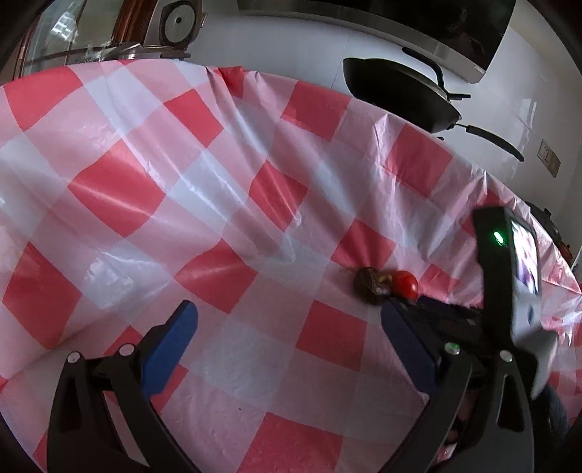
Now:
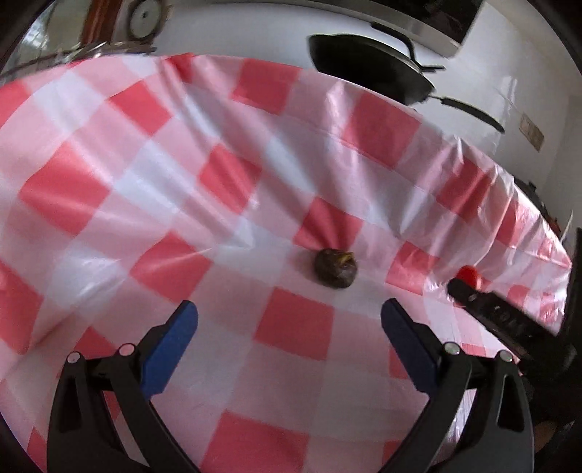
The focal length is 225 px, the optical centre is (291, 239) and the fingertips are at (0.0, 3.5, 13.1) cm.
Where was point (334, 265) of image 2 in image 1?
[373, 283]
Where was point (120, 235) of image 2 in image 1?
[170, 240]
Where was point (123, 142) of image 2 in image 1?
[178, 148]
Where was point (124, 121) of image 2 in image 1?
[180, 128]
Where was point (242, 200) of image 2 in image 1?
[287, 216]
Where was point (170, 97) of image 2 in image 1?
[219, 108]
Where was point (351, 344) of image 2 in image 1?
[382, 356]
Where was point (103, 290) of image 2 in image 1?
[146, 293]
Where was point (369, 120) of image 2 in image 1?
[408, 151]
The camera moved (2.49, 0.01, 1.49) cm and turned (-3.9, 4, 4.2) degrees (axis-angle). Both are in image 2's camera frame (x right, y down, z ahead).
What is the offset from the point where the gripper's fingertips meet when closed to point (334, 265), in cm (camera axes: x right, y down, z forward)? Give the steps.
Match in image 1: (373, 283)
Lens distortion: too large to triangulate
Depth by eye ≈ 20.6 cm
Right of the camera ≈ 4.1 cm
Down from the camera ≈ 2.4 cm
From the fingertips = (right, down, depth) - fingertips = (4.1, 2.4, 20.6) - (0.0, 3.5, 13.1) = (4.1, -1.1, 7.5) cm
Between the fingers? no
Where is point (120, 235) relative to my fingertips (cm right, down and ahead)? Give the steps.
Match in image 1: (170, 240)
Lens distortion: too large to triangulate
Depth by eye ≈ 12.9 cm
Right of the camera ≈ -12.4 cm
Down from the camera ≈ -0.3 cm
From the fingertips = (right, down, depth) - fingertips = (-12.4, -0.3, 12.9) - (0.0, 3.5, 13.1) = (-12.4, -3.8, -0.2) cm
Between the fingers? no
